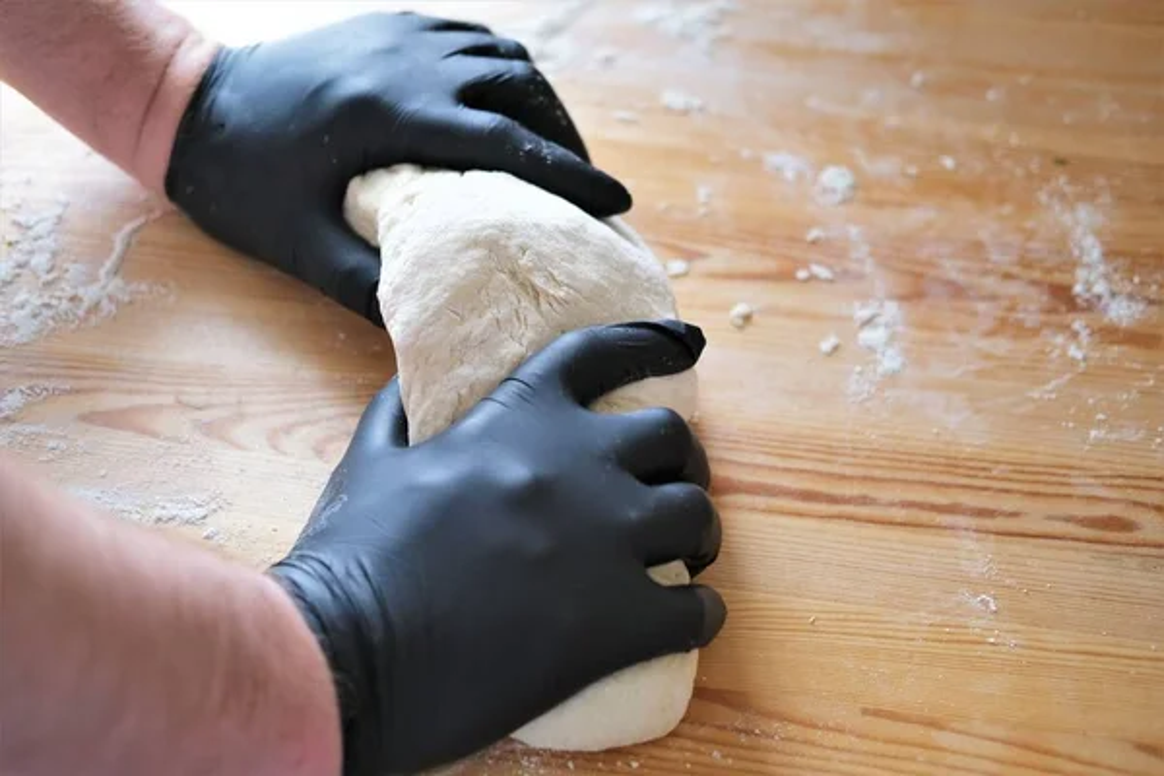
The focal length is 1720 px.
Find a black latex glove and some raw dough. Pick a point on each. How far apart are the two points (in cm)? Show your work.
Black latex glove: at (355, 127), depth: about 77.8 cm
Raw dough: at (489, 323), depth: about 71.2 cm
Offset across the image: about 11.2 cm
Depth offset = 77.8 - 71.2 = 6.6 cm
Distance = sqrt(offset across the image^2 + depth offset^2) = sqrt(11.2^2 + 6.6^2) = 13.0 cm
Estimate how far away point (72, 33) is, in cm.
80.8
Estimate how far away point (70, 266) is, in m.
0.83
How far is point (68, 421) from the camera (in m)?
0.78
